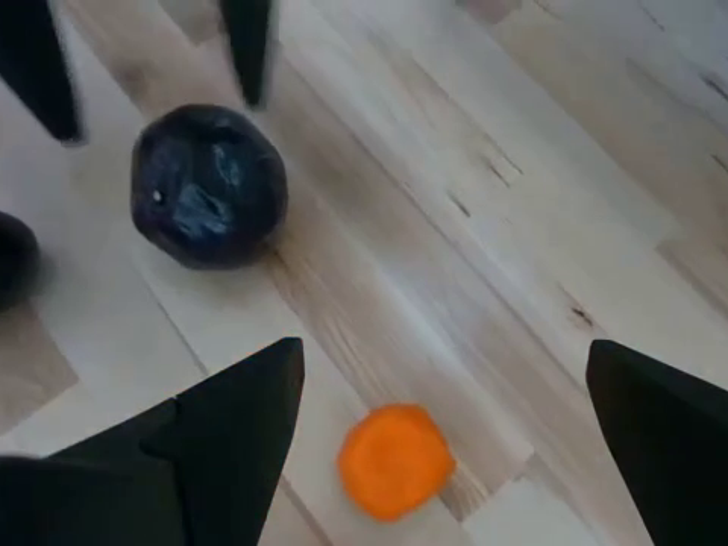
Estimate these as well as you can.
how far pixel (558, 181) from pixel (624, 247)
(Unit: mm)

45 millimetres

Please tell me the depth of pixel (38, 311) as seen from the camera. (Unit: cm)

22.6 centimetres

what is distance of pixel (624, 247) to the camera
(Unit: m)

0.229 metres

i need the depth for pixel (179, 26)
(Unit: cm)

27.2 centimetres

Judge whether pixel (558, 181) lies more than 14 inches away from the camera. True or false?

false

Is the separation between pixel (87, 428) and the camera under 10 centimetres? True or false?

false

